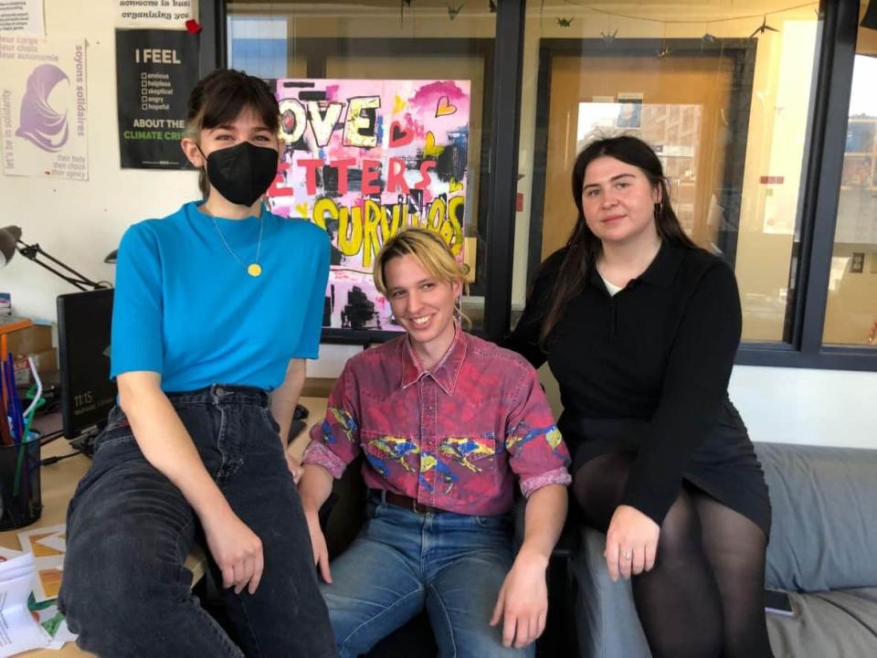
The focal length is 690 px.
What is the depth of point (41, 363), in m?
2.22
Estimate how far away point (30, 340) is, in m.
2.22
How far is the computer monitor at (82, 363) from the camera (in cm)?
156.3
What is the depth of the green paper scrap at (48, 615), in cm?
104.7
